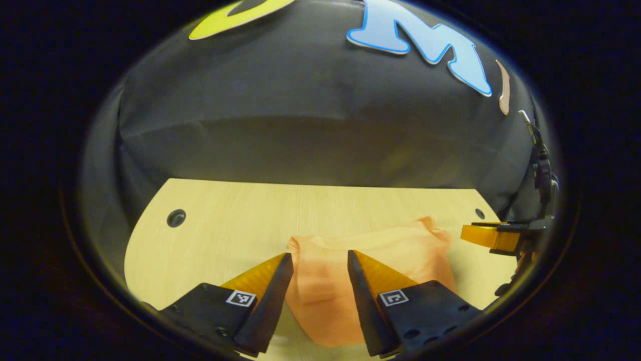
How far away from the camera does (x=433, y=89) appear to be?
6.78 inches

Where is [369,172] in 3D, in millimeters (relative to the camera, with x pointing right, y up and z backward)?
(105, 26, -327)

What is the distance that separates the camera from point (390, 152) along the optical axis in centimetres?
28.1

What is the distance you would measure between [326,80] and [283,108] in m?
0.082

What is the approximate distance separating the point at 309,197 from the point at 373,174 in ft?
0.480

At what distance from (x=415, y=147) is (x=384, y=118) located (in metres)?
0.095

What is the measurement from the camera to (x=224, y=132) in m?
0.242

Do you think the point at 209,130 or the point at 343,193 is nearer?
the point at 209,130

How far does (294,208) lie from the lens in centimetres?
29.8

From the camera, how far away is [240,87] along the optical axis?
0.183 metres

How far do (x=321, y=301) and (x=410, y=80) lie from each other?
1.288 feet

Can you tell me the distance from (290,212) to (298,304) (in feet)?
0.601

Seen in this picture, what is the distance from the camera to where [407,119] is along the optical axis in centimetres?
22.8

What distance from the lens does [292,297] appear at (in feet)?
0.534

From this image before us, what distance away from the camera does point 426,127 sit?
227mm

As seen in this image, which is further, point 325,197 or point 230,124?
point 325,197

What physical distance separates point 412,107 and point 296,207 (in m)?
0.297

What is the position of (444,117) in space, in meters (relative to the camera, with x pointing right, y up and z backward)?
(0.229, 0.139, -0.203)

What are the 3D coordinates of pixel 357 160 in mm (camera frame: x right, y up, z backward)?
(73, 52, -301)

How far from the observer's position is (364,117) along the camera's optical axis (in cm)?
23.1
